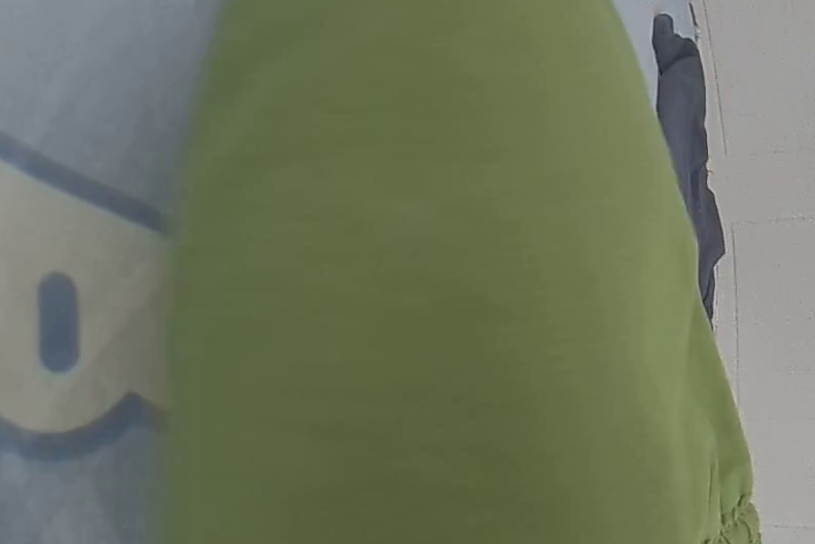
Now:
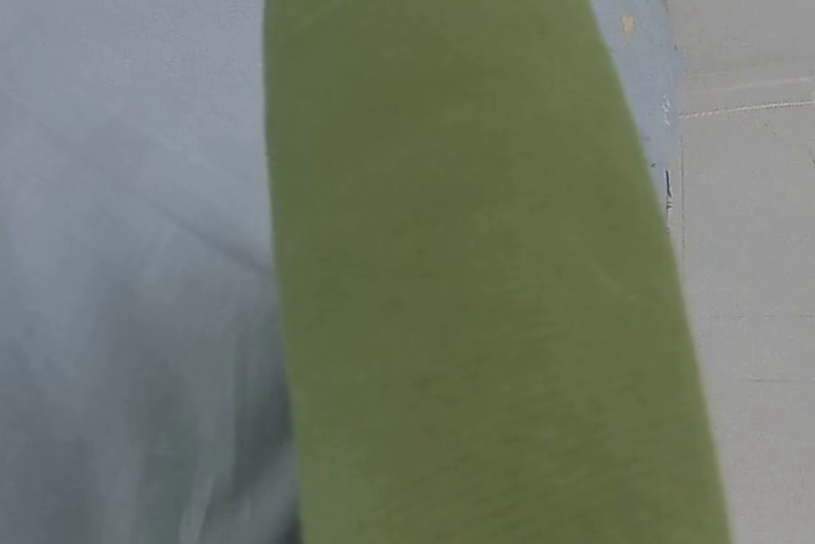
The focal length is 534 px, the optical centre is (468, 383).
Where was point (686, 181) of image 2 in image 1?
[711, 16]
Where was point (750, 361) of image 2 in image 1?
[808, 195]
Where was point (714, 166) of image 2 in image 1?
out of view
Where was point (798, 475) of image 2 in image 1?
out of view
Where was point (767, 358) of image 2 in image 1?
out of view
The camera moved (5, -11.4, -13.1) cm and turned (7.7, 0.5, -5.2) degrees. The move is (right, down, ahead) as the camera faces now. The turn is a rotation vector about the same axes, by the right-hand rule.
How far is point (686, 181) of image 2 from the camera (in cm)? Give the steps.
Same point in image 1: (711, 16)
Lens distortion: too large to triangulate
Depth by eye ≈ 112.7 cm
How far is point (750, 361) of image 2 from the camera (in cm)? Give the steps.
Same point in image 1: (808, 195)
Lens distortion: too large to triangulate
Depth by eye ≈ 94.4 cm
